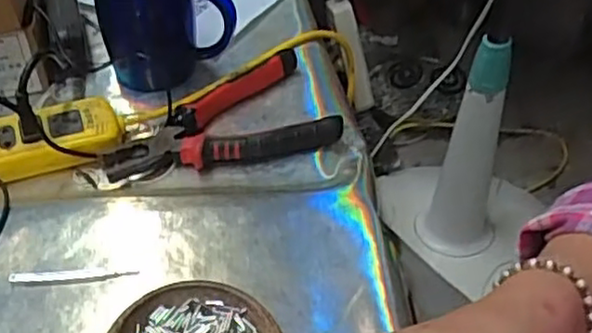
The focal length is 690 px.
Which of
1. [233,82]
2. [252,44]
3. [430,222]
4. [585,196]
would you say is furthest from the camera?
[430,222]

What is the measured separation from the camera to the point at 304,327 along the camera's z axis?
17.40 inches

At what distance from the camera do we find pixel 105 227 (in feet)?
1.636

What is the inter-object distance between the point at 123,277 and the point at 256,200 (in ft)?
0.390

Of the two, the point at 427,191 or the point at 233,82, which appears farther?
the point at 427,191

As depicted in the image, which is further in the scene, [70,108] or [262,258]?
[70,108]

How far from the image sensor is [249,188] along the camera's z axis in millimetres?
549

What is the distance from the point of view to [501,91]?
37.02 inches

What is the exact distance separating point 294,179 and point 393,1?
1018mm

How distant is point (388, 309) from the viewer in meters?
0.458

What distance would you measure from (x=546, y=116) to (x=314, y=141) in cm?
102.3

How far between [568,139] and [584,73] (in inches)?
8.57

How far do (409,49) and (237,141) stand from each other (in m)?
1.038

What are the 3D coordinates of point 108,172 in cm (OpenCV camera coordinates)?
(-15.3, 0.5, 55.4)

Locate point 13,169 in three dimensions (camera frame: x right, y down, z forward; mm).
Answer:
(-229, 2, 540)

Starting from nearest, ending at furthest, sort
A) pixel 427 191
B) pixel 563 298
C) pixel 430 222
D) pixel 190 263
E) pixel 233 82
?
pixel 563 298, pixel 190 263, pixel 233 82, pixel 430 222, pixel 427 191

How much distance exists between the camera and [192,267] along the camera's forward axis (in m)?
0.476

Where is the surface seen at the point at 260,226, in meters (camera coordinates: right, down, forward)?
(-0.026, 0.044, 0.504)

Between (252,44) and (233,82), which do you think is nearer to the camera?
(233,82)

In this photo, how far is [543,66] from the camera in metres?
1.472

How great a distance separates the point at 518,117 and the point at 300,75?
2.997 feet

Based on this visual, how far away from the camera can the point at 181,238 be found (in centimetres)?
49.3

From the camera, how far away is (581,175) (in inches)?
51.68
